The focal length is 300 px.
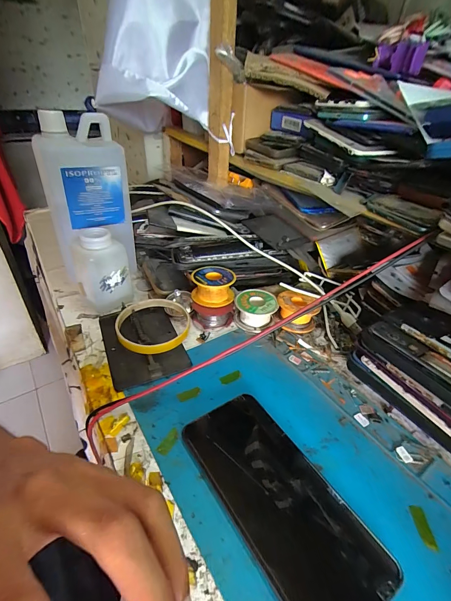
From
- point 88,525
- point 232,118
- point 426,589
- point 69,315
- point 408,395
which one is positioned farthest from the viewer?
point 232,118

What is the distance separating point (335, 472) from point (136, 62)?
570 mm

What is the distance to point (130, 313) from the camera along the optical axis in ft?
1.21

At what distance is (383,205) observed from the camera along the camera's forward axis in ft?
1.04

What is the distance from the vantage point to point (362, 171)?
0.37m

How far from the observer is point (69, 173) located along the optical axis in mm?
356

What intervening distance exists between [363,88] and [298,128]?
94mm

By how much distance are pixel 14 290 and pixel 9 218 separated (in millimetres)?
322

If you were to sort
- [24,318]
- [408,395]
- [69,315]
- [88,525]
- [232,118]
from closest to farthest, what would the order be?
[88,525], [408,395], [69,315], [232,118], [24,318]

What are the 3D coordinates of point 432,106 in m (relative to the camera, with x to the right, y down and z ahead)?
(0.194, -0.182, 0.285)

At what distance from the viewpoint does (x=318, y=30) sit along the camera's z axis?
488 mm

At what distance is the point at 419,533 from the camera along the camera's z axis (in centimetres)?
21.4

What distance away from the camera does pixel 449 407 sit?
0.24m

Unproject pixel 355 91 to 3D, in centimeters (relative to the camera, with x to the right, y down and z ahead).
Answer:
(16.0, -25.7, 37.5)

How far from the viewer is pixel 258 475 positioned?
0.87m

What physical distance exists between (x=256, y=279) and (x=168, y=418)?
230 millimetres

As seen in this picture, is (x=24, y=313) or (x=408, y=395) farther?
(x=24, y=313)

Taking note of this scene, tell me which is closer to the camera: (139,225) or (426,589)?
(426,589)

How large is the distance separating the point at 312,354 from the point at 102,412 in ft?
0.74

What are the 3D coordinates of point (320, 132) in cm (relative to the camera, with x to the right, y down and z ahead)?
(11.5, -20.3, 36.8)

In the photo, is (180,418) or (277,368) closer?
(180,418)

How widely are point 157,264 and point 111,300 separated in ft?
0.33

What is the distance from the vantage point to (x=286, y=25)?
45.3 centimetres
